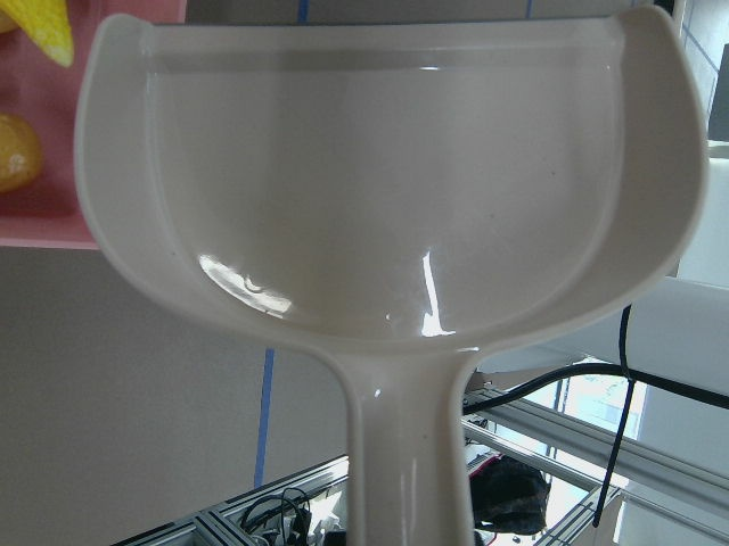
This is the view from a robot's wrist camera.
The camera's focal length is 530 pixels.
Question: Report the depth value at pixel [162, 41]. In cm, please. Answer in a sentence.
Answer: Looking through the camera, pixel [162, 41] is about 21.1cm away.

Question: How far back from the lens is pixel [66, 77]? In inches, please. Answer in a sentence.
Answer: Pixel [66, 77] sits 13.6in from the camera.

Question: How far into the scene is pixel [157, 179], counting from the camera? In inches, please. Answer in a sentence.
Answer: The range from the camera to pixel [157, 179] is 8.1in.

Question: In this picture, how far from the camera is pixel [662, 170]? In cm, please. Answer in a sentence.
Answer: Measured from the camera, pixel [662, 170] is 19.9cm away.

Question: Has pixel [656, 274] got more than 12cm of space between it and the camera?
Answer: Yes.

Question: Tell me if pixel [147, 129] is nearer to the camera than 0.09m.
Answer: No.

